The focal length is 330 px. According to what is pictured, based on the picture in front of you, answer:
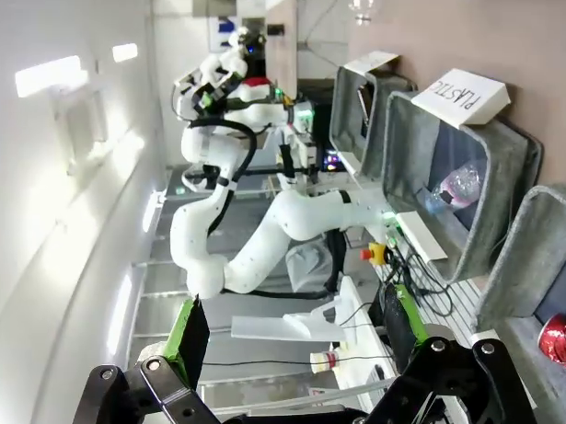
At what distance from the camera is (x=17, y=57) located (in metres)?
1.517

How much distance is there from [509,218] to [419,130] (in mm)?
268

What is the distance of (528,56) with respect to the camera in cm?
32.1

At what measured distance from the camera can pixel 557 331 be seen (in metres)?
0.267

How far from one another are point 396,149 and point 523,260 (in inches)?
13.26

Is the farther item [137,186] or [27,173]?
[137,186]

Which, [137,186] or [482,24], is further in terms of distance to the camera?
[137,186]

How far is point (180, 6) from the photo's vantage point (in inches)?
165.15

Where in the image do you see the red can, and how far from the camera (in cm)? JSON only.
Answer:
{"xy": [559, 339], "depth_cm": 26.2}

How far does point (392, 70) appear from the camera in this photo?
69.7cm

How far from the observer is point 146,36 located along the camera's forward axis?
14.205ft

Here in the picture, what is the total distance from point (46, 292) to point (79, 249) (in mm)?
596

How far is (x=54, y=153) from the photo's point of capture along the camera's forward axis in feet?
6.739

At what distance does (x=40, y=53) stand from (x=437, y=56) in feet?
8.388

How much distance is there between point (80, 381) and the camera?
6.288 ft

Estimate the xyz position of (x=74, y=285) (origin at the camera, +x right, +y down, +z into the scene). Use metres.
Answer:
(-1.574, 0.544, 2.142)

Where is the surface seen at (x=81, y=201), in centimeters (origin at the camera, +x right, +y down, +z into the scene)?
(-167.3, -9.4, 244.0)

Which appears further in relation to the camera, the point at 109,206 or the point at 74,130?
the point at 109,206
